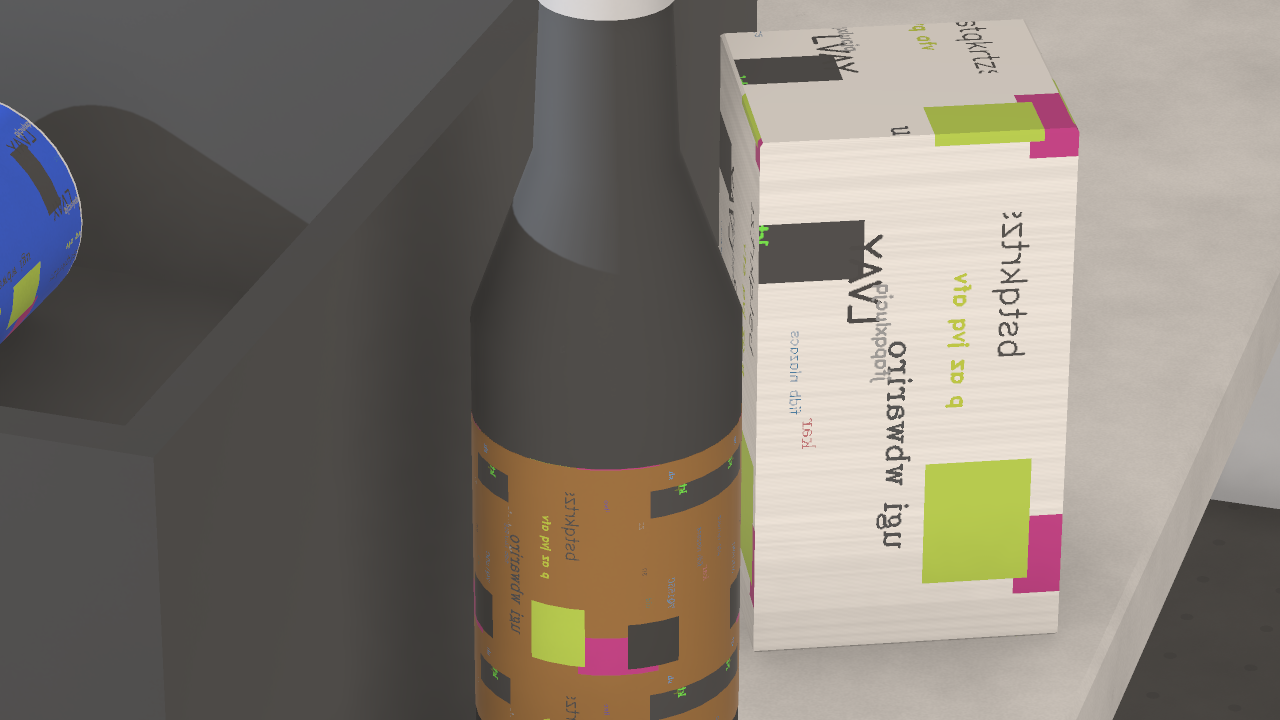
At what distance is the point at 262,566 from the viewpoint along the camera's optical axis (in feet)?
3.52

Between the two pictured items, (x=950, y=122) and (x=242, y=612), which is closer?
(x=242, y=612)

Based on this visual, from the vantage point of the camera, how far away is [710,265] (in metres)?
1.12

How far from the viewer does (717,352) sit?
44.03 inches

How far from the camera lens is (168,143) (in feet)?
4.72

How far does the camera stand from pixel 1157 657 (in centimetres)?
271.3

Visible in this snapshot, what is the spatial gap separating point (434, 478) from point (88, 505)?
0.17 meters

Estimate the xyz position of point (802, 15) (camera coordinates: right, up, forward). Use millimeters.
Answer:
(52, 109, 1636)

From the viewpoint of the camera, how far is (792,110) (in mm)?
1231

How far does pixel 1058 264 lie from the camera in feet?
4.06

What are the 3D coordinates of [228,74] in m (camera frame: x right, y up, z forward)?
(-0.113, 0.079, 1.422)

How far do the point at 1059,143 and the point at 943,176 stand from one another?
0.03 metres

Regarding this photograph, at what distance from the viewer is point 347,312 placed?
109.9cm

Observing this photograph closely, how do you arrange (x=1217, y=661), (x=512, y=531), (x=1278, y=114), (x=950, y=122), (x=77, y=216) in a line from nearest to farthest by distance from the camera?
(x=512, y=531) < (x=950, y=122) < (x=77, y=216) < (x=1278, y=114) < (x=1217, y=661)

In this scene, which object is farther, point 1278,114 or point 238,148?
point 1278,114

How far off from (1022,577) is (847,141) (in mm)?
129

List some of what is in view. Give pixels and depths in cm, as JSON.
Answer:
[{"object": "box", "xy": [899, 329], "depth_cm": 124.0}]

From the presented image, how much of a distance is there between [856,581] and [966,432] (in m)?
0.05
